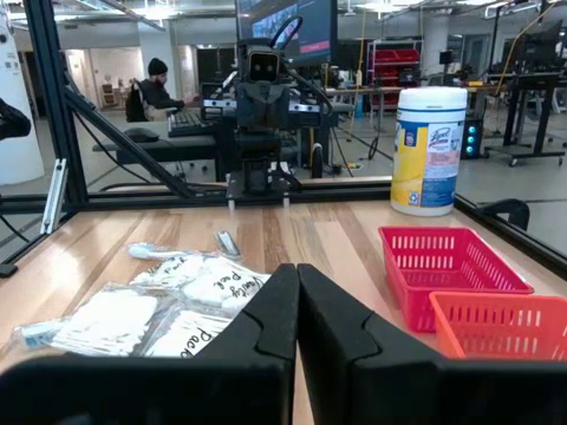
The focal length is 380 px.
How far ahead, along the approach direction, is the orange basket located at (491, 325) from the gripper fingers?
(A) 0.561 metres
(B) 0.319 metres
(C) 0.182 metres
(C)
The orange basket located at (491, 325): lateral and vertical shift needed to align the TCP?
(A) left by 0.191 metres, up by 0.151 metres
(B) left by 0.191 metres, down by 0.151 metres
(C) right by 0.191 metres, down by 0.151 metres
(D) right by 0.191 metres, up by 0.151 metres
(C)
